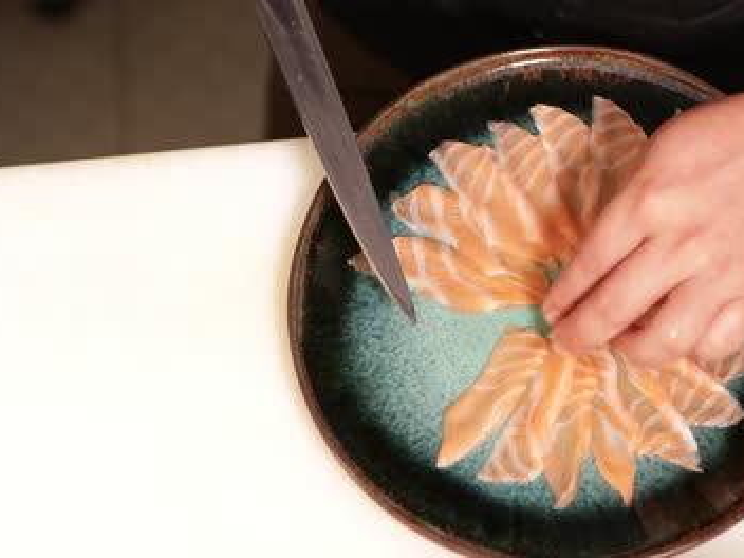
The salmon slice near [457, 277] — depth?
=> 66.3 centimetres
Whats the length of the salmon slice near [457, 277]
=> 8.7 centimetres
